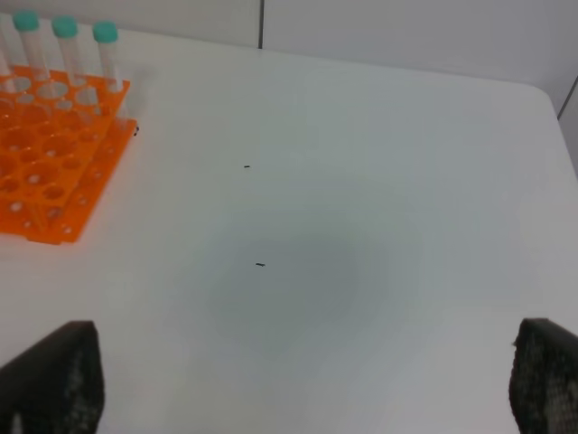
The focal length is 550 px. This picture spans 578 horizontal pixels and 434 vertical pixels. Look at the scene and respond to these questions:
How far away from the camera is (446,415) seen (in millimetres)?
400

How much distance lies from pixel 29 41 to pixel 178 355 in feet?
1.089

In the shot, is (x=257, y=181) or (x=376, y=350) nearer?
(x=376, y=350)

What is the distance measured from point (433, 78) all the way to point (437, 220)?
0.819 ft

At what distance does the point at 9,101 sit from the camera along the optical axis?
1.733ft

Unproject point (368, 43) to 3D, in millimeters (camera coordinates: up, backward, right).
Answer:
(218, -693, 98)

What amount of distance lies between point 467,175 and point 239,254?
26.0 centimetres

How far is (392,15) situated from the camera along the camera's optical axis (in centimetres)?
66.4

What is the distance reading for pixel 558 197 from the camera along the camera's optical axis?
568 mm

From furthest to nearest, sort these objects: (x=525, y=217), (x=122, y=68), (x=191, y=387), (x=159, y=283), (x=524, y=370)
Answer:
1. (x=122, y=68)
2. (x=525, y=217)
3. (x=159, y=283)
4. (x=191, y=387)
5. (x=524, y=370)

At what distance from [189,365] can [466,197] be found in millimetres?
320

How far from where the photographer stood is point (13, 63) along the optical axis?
577 mm

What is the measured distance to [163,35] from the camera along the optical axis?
28.10 inches

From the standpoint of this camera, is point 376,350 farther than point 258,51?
No

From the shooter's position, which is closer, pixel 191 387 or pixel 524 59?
pixel 191 387

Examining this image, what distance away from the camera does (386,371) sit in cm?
42.0

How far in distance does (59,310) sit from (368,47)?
48.0cm

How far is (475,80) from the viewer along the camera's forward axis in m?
0.705

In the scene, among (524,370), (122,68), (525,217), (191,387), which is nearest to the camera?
(524,370)

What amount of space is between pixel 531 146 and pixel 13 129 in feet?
1.739

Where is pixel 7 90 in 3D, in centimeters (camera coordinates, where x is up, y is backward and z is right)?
(12.1, -53.2, -27.1)

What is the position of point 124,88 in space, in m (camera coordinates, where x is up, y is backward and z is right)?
(0.132, -0.564, -0.170)

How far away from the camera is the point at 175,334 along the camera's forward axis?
0.425 metres
